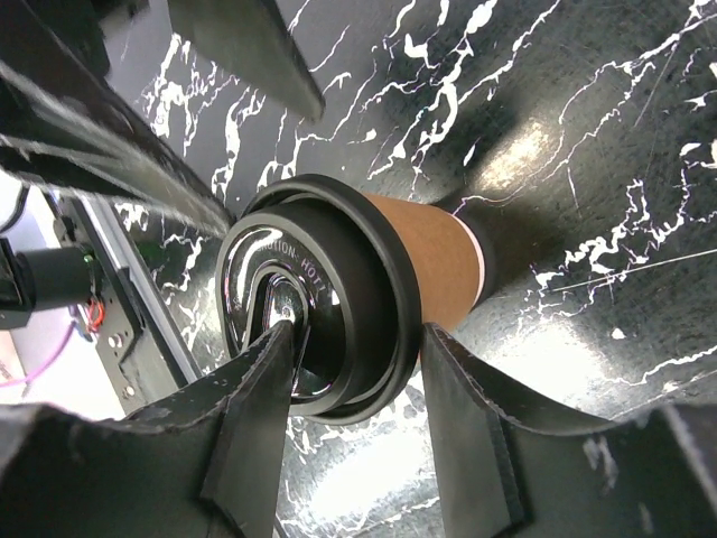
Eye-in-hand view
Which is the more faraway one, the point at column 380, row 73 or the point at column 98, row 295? The point at column 98, row 295
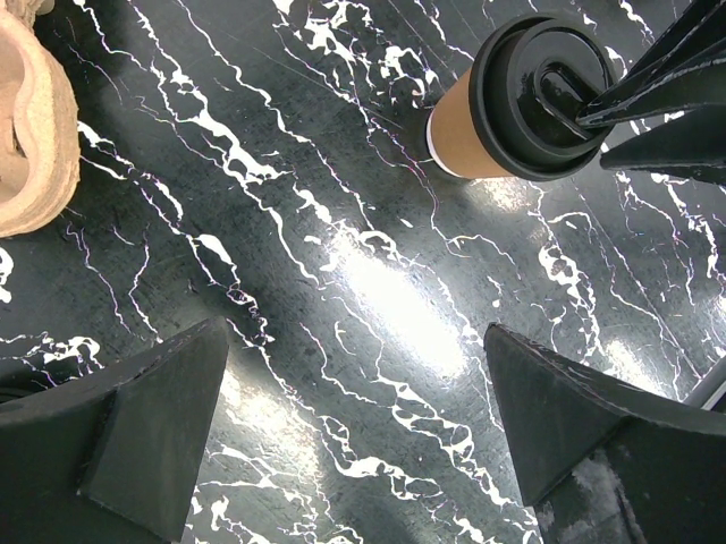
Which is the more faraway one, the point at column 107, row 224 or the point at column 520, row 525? The point at column 520, row 525
